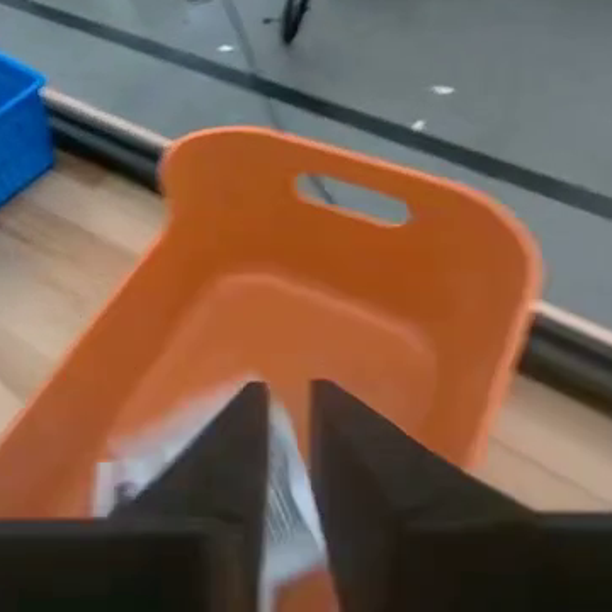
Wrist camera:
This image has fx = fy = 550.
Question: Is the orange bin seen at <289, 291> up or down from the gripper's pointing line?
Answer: down

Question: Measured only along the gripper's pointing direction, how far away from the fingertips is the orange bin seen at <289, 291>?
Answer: 154 mm

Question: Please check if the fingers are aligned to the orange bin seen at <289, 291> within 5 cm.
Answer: yes

